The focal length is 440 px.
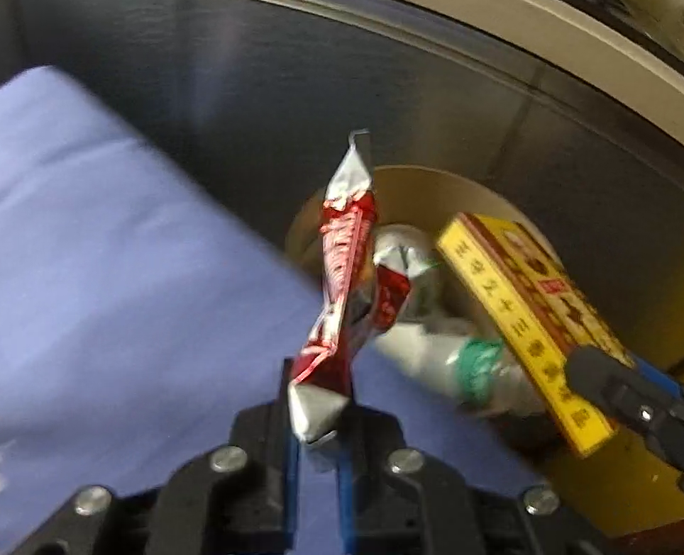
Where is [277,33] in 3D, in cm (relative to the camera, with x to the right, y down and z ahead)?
(-6.1, -24.5, 38.7)

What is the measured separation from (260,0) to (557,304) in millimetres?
383

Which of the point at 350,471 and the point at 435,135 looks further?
the point at 435,135

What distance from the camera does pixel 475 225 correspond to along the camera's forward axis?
7.59 inches

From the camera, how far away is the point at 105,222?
8.27 inches

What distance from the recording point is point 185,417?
0.550ft

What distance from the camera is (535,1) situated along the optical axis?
266 mm

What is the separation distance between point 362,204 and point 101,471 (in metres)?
0.148

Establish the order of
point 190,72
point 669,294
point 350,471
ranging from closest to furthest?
point 350,471, point 669,294, point 190,72

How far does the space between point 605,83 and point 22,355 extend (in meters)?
0.424

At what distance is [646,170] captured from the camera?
1.071 ft

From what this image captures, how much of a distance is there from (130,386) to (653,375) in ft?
0.806

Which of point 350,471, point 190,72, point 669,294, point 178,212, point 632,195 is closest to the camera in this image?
point 350,471

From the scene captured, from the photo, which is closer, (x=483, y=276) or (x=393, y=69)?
(x=483, y=276)

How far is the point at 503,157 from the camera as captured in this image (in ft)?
1.287

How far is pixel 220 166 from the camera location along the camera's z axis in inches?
22.24

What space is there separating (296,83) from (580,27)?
0.287 m

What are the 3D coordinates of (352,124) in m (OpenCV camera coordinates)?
(0.012, -0.159, 0.436)

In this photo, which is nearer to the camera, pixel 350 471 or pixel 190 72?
pixel 350 471

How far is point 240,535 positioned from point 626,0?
714 millimetres

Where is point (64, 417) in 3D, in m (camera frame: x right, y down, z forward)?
(-0.117, 0.061, 0.153)

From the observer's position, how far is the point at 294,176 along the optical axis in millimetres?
523

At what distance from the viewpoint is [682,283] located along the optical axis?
381mm
